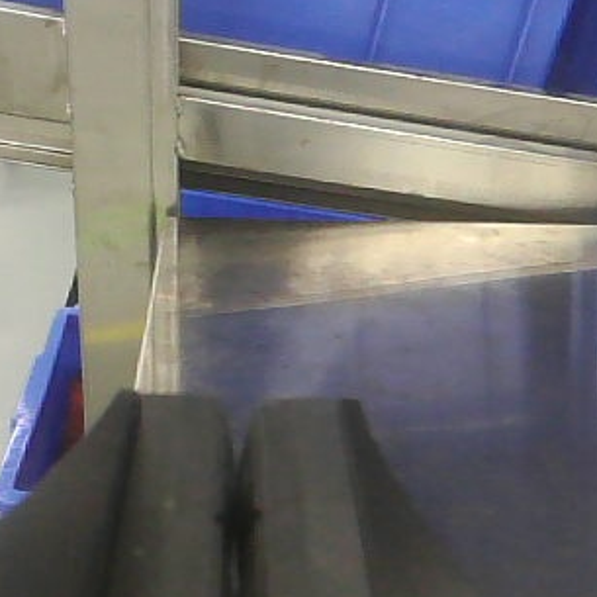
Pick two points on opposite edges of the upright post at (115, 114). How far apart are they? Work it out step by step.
Actual span ~ 6.4 cm
Edge pixels: (71, 114), (175, 114)
Span in the image = 175 - 71 = 104 px
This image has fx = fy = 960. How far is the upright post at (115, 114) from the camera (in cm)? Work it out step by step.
Depth = focal length * actual span / span in the image = 960 * 6.4 / 104 = 59.1 cm
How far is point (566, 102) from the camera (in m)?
0.645
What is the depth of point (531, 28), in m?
0.680
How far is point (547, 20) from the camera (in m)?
0.679
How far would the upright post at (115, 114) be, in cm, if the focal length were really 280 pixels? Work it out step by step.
Depth = focal length * actual span / span in the image = 280 * 6.4 / 104 = 17.2 cm
